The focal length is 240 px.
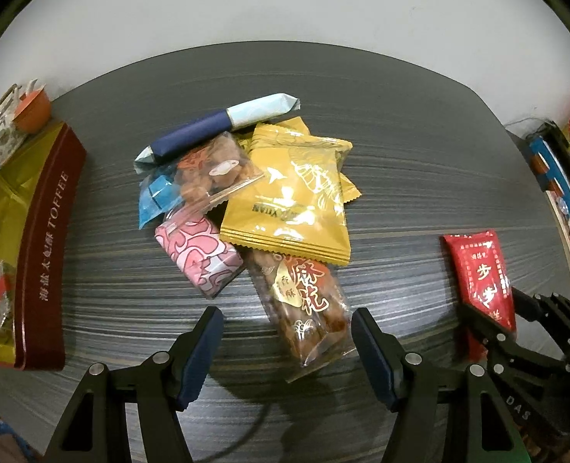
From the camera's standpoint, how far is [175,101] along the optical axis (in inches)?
8.84

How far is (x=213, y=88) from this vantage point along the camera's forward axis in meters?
0.237

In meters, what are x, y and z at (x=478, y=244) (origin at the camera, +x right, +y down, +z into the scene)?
(0.158, 0.007, 0.147)

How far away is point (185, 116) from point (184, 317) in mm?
194

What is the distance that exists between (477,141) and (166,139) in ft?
1.309

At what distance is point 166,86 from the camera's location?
0.795 ft

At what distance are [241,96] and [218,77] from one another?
66mm

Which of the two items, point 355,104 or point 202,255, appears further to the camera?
point 355,104

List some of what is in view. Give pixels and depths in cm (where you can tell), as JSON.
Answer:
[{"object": "blue-and-white roll", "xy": [216, 128], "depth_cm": 14.7}, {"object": "blue candy", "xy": [156, 199], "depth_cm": 13.9}, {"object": "yellow packet", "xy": [291, 207], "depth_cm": 12.9}, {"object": "pink wrapped sweet", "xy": [198, 255], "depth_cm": 12.3}, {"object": "orange cup", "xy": [15, 118]}]

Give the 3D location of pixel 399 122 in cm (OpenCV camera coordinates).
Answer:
(13.3, -13.0, 23.4)

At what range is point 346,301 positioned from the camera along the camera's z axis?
0.141m

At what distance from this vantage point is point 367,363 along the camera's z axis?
0.277 feet

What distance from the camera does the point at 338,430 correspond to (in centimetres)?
10.5

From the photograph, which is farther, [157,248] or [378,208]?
[378,208]

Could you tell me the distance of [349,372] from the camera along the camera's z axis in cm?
12.2

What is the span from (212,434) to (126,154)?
9.61 inches

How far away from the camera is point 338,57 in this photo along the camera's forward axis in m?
0.308

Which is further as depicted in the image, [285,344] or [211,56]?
[211,56]
